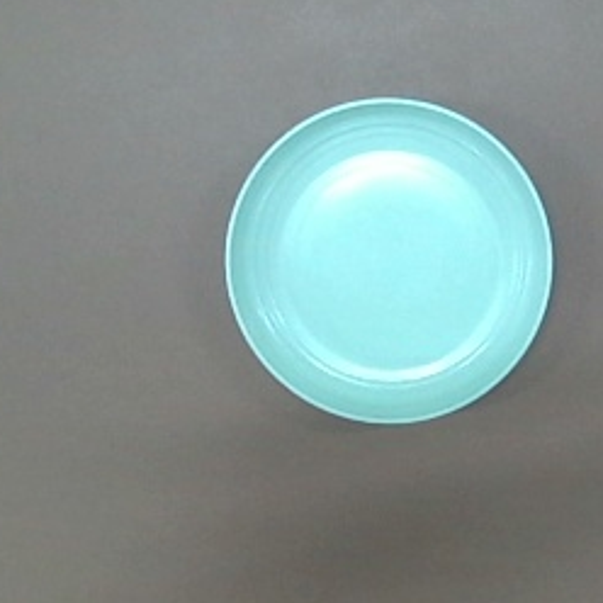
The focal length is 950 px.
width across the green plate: 196mm
